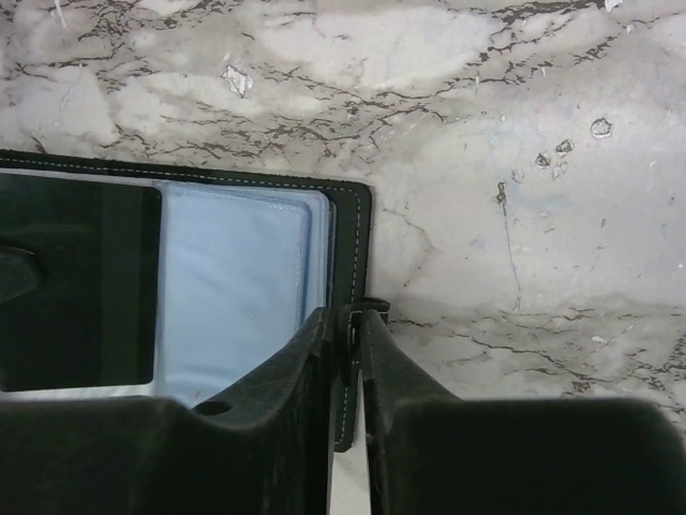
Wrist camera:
**How do pixel column 208, row 358 and pixel column 368, row 68 compare, which is closer to the camera? Format: JSON**
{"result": "pixel column 368, row 68"}

**From this vantage point, how far off is pixel column 513, row 227? (Unit: centimetres) Format: JSON**
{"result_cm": 15.0}

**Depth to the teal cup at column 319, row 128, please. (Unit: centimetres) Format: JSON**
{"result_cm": null}

**which one closer to camera, pixel column 549, row 234 or the dark rectangle at column 69, row 284? Format: JSON**
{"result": "pixel column 549, row 234"}

